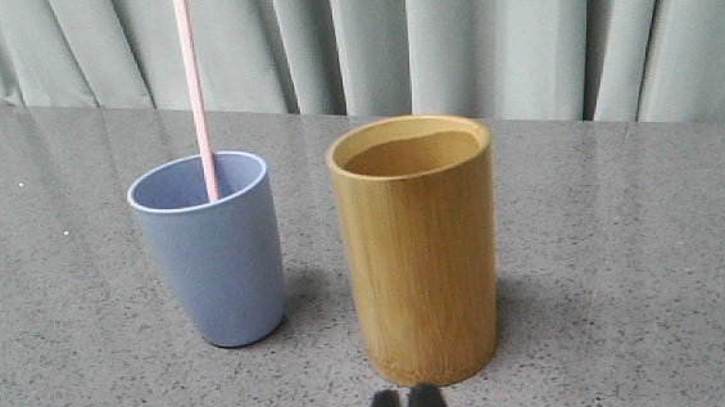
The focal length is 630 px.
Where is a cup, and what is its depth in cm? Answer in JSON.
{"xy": [217, 251], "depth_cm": 34.9}
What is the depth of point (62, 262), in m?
0.518
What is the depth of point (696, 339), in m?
0.361
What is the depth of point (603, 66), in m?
0.630
